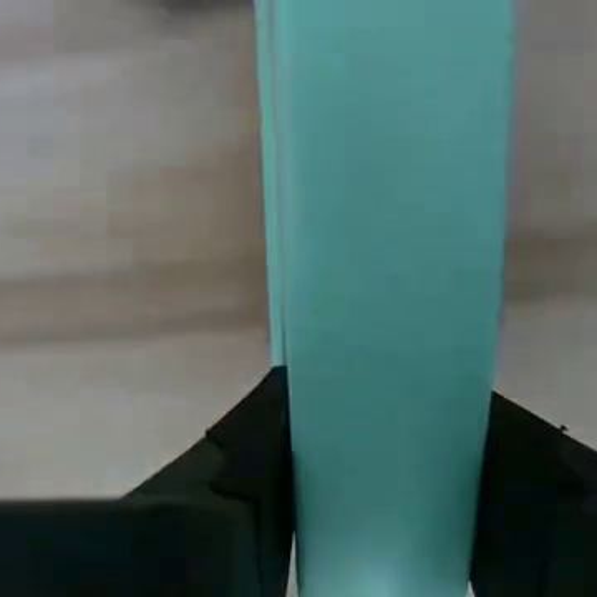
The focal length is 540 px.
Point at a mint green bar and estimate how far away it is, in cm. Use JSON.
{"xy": [387, 105], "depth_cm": 6.5}
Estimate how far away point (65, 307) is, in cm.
14.1
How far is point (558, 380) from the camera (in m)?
0.149
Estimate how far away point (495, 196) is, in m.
0.070
